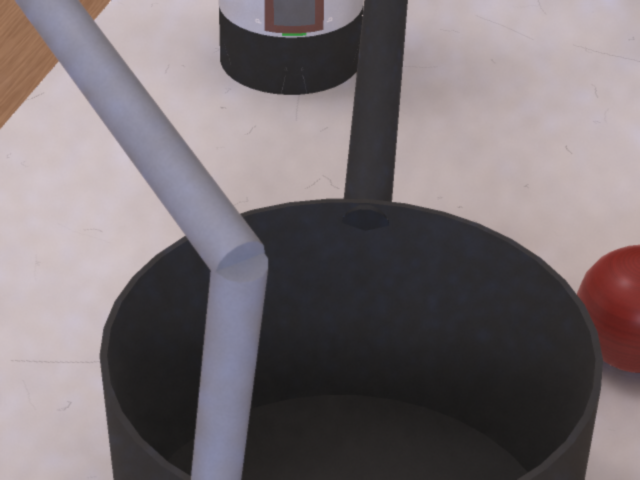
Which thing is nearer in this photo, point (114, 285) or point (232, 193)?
point (114, 285)

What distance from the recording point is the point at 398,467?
0.817 metres

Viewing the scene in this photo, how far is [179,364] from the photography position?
799 mm

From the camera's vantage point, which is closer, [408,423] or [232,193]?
[408,423]

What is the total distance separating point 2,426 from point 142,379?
0.103 m

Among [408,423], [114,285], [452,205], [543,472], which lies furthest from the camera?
[452,205]

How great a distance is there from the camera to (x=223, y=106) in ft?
3.503

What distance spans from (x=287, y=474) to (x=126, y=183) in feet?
0.828

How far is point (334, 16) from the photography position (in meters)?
1.056

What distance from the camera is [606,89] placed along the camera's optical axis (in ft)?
3.572

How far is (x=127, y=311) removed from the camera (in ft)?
2.435

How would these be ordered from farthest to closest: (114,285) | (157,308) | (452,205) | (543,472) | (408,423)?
1. (452,205)
2. (114,285)
3. (408,423)
4. (157,308)
5. (543,472)

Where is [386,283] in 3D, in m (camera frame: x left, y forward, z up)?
(-0.030, 0.816, -0.020)

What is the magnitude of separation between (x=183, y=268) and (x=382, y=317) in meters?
0.105

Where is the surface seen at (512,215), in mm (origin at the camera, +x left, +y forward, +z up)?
(-106, 983, 13)

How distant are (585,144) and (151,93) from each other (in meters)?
0.261

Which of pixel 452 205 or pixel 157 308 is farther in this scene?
pixel 452 205

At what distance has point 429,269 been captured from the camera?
805mm

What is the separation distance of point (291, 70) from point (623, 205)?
21.7 centimetres

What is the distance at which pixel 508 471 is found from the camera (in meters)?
0.816

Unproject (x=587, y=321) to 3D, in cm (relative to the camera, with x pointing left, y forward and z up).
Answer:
(-10.9, 72.8, -3.3)

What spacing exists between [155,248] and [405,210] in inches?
8.13

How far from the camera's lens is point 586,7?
1169 mm
